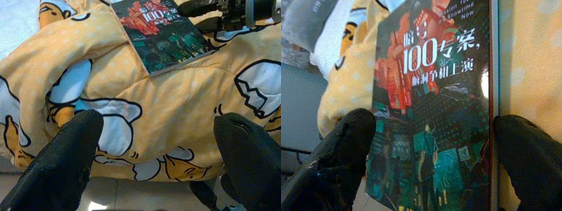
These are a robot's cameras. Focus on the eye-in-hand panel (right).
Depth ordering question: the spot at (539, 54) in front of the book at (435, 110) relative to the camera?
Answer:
Yep
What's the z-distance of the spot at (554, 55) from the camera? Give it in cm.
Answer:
9.1 cm
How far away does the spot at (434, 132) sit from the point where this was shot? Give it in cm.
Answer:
12.7 cm
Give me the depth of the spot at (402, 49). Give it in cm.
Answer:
15.6 cm
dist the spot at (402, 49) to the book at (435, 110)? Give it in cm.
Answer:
6.6 cm
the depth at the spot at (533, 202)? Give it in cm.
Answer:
6.9 cm
